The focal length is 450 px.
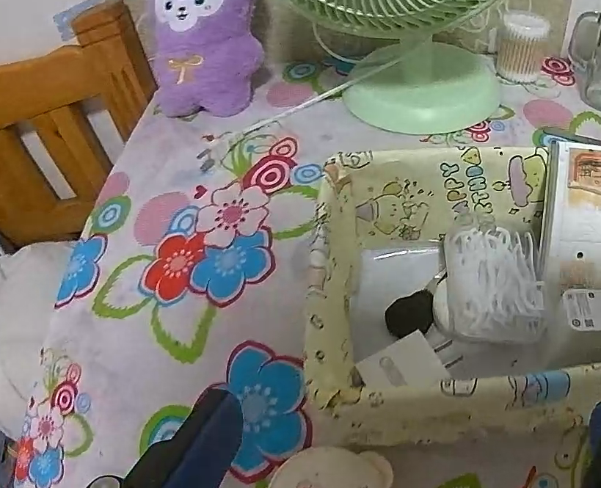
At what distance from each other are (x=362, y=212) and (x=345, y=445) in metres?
0.152

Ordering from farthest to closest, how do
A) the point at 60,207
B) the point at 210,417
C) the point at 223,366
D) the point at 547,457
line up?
the point at 60,207 > the point at 223,366 > the point at 547,457 > the point at 210,417

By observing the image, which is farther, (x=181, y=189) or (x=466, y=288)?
(x=181, y=189)

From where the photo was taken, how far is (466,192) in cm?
27.4

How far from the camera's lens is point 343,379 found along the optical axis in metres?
0.218

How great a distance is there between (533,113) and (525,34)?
3.62 inches

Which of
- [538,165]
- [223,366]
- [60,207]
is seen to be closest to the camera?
[538,165]

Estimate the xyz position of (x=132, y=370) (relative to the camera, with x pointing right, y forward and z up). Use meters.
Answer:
(-0.134, 0.323, -0.093)

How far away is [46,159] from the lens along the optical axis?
2.318ft

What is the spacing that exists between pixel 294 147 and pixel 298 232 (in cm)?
11.2

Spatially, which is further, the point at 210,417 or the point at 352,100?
the point at 352,100

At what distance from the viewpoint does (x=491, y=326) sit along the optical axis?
0.790 ft

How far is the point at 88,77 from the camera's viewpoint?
54.8 centimetres

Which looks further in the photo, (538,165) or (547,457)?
(538,165)

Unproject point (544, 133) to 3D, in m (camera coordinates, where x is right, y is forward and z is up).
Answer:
(0.238, 0.395, 0.116)

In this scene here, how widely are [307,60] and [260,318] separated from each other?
1.207ft

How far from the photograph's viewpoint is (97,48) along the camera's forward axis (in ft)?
1.677

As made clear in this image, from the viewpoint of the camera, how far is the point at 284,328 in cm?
31.8

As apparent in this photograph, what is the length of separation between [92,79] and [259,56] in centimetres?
25.7

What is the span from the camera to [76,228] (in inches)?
31.30

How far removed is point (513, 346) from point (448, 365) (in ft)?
0.149

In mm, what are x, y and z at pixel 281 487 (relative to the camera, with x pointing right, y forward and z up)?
(-18, 242, -143)

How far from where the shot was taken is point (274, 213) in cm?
38.9
